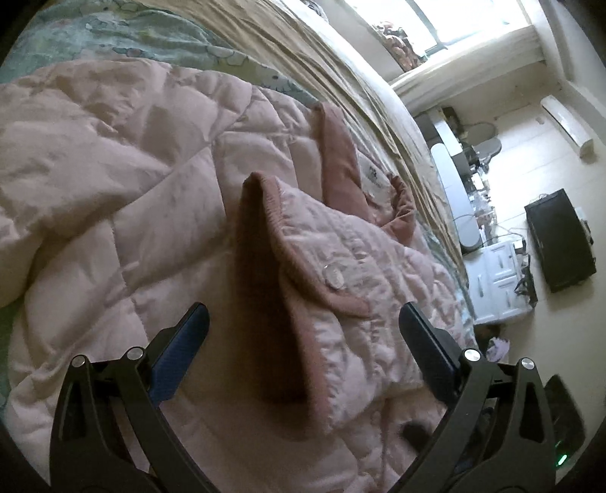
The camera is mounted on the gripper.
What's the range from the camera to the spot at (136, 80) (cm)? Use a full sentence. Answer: Along the camera's viewing axis, the spot at (136, 80) is 9 cm out.
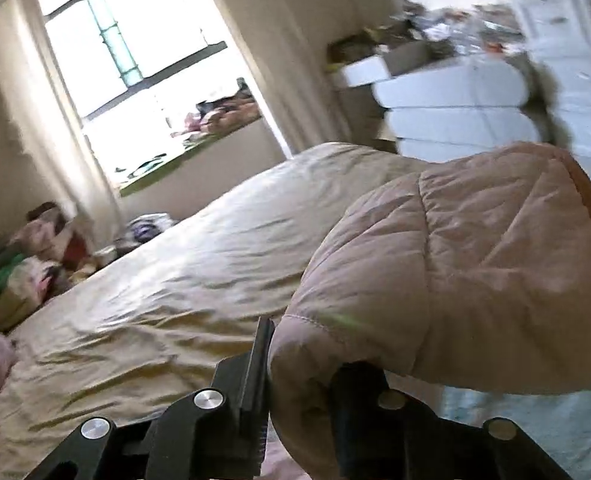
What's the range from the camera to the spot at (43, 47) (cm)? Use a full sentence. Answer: Along the camera's viewing axis, the spot at (43, 47) is 190 cm out.
